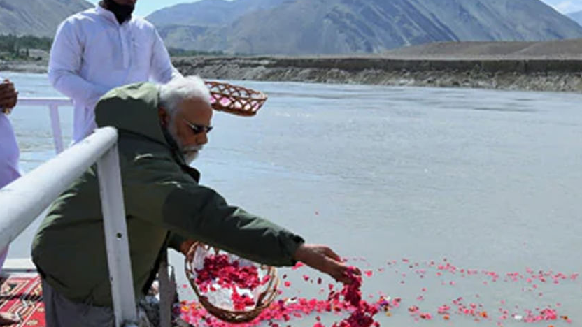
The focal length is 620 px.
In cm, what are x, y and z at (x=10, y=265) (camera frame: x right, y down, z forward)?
(-181, 66, 414)

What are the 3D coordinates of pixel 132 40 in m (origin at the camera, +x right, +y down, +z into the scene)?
(-0.84, -0.65, 3.41)

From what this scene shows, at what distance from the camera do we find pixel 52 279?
2115mm

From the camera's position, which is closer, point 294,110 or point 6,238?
point 6,238

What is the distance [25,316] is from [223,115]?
14504 mm

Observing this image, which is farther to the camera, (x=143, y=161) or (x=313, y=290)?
(x=313, y=290)

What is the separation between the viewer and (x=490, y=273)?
5030 millimetres

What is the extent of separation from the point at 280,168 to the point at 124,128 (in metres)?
7.59

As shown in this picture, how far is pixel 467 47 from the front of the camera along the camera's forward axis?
237 feet

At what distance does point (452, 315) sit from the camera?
4.23 meters

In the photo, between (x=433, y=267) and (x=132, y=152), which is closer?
(x=132, y=152)

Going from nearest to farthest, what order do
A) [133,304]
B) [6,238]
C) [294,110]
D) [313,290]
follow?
1. [6,238]
2. [133,304]
3. [313,290]
4. [294,110]

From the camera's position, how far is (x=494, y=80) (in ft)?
127

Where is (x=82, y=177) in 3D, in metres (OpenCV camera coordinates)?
(-0.64, 0.04, 1.97)

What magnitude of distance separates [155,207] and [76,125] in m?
1.81

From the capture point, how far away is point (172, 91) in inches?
77.1

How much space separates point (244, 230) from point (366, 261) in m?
3.68

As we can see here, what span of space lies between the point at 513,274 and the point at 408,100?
21.9 m

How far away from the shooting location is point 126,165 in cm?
183

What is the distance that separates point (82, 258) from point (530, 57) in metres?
48.3

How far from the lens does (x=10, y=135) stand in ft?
10.8

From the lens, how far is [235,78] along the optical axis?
166ft

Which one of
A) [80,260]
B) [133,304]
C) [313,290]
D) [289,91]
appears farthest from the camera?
[289,91]
